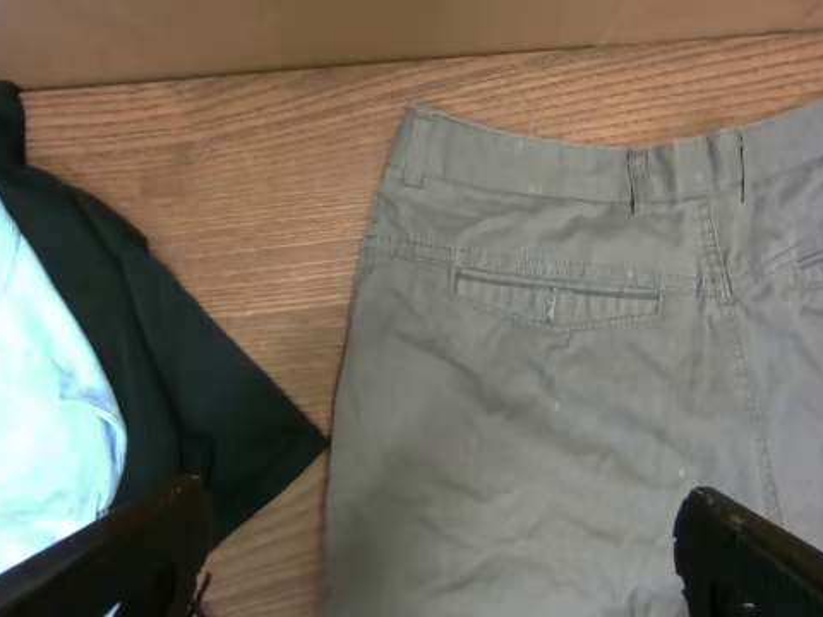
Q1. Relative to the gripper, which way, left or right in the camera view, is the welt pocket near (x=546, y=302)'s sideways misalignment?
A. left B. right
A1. B

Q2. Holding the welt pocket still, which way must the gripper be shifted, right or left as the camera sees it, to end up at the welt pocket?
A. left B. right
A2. B

